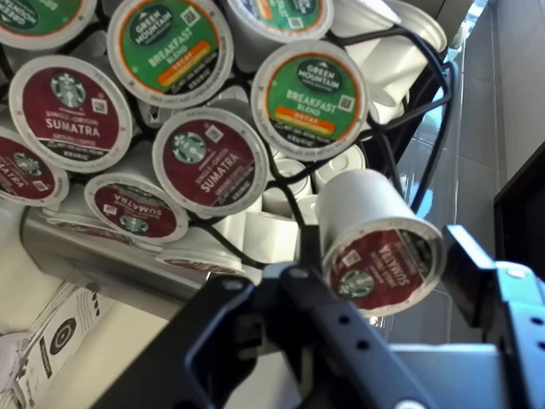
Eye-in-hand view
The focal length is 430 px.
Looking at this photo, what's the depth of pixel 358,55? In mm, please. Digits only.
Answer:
208
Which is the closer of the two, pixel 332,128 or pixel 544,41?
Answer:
pixel 332,128
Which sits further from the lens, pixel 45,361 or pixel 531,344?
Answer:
pixel 45,361
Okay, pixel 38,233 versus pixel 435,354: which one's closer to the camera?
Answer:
pixel 435,354
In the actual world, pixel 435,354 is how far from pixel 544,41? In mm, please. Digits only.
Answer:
1051
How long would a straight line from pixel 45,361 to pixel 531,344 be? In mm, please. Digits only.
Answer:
518
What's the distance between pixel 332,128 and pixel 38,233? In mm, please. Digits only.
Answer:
304
